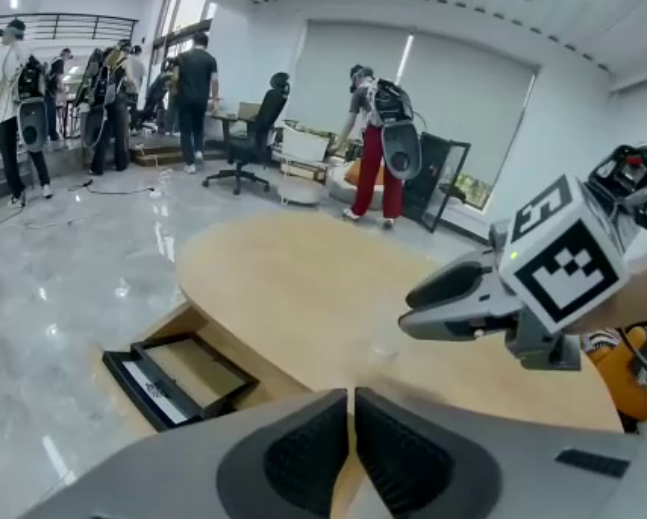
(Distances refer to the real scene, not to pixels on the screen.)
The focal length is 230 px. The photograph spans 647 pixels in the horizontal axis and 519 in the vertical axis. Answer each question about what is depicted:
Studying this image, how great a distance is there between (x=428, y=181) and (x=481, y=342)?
8.448 feet

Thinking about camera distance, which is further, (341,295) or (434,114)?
(434,114)

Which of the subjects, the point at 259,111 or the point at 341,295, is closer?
the point at 341,295

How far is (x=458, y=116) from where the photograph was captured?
250.2cm

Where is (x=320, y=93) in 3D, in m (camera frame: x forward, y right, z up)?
(3.202, -0.095, 2.600)

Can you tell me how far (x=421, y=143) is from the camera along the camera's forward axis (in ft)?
7.789

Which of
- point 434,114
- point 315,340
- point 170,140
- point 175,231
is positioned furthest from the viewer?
point 170,140

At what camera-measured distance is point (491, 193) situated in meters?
2.560

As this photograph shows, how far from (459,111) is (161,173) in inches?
148.06

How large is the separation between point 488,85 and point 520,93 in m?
0.437

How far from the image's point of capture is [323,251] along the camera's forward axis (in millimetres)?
498

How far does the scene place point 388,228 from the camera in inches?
86.41

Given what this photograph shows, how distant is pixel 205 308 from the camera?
290mm

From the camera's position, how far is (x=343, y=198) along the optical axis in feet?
8.741

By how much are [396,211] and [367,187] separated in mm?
383

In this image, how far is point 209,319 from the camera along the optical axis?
286mm

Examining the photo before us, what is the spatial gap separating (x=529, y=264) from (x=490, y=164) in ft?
11.344

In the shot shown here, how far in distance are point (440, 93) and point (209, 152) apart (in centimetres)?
339.5

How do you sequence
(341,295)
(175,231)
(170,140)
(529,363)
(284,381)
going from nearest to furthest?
(529,363)
(284,381)
(341,295)
(175,231)
(170,140)

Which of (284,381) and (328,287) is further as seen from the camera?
(328,287)

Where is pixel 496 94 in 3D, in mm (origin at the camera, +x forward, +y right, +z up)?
(2160, 2165, 2222)

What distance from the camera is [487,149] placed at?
2.475 meters

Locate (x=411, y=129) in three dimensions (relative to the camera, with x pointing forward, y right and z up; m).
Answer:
(1.647, 0.684, 1.063)
